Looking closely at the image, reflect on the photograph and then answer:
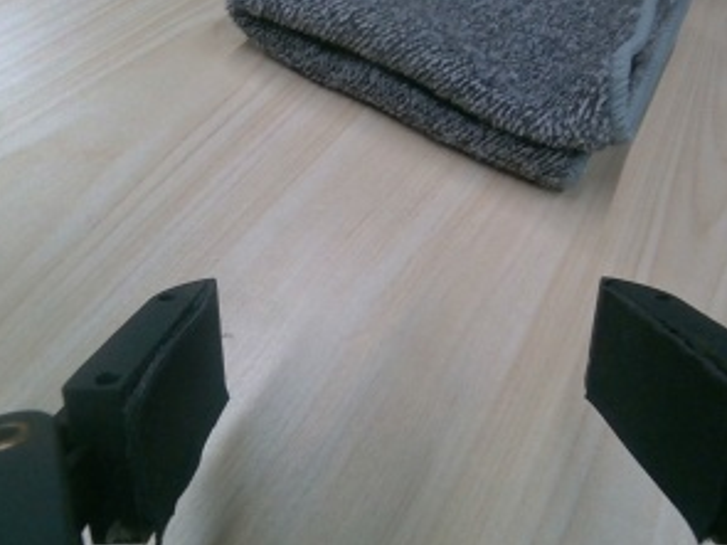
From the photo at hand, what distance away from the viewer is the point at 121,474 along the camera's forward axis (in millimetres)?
64

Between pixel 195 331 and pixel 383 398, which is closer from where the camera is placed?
pixel 195 331

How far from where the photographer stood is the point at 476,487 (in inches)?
5.03

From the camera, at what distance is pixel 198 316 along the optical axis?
8.4 cm

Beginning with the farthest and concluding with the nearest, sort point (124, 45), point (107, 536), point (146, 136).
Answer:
1. point (124, 45)
2. point (146, 136)
3. point (107, 536)

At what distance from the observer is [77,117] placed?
0.167 metres

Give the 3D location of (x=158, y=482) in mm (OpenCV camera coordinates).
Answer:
(-27, 28, 70)

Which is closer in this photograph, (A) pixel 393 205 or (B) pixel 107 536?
(B) pixel 107 536

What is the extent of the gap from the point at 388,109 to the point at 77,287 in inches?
4.49

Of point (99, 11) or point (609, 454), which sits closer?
point (609, 454)

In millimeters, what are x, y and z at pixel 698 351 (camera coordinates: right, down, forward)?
(46, 11, 74)

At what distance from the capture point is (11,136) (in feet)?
0.523

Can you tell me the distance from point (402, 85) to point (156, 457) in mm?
147

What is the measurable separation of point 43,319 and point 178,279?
0.034m

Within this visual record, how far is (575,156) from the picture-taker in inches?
6.72

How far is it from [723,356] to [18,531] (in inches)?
3.29

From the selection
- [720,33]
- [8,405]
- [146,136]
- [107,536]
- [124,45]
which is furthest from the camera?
[720,33]

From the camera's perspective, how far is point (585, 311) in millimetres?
159

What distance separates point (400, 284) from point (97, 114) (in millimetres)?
111

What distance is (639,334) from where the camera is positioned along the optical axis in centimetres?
8.5

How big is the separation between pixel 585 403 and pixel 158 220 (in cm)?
12.9

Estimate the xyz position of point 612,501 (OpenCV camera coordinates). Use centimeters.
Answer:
(6.1, 5.6, 13.1)

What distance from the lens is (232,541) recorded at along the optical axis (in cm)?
11.3
